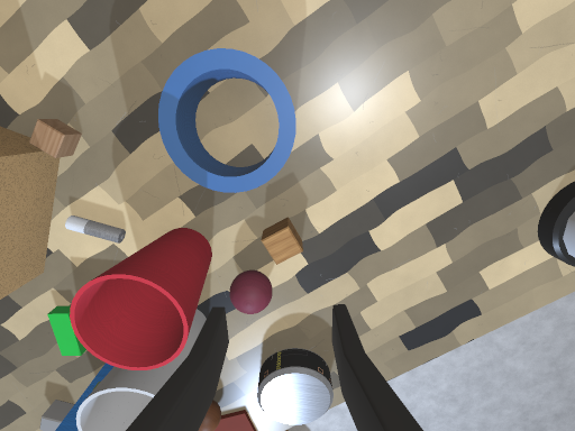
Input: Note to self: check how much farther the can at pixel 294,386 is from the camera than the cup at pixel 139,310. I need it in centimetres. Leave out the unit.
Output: 6.6
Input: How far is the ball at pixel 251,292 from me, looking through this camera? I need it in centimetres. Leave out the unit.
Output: 26.7
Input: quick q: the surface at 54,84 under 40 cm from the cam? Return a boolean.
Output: True
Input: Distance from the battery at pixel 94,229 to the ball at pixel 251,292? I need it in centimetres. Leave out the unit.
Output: 16.2
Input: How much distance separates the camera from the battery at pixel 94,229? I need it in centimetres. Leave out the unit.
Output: 27.5
